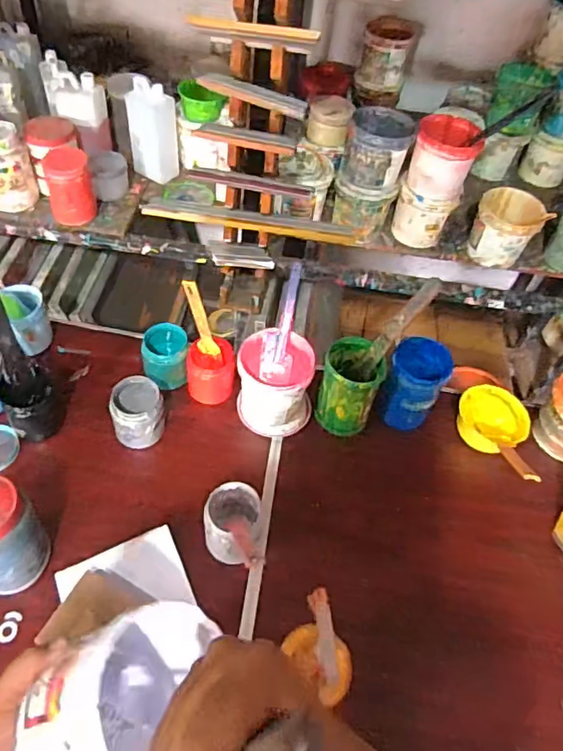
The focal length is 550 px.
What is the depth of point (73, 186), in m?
1.10
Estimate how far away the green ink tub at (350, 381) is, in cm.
93.8
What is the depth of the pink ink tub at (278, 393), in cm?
95.1
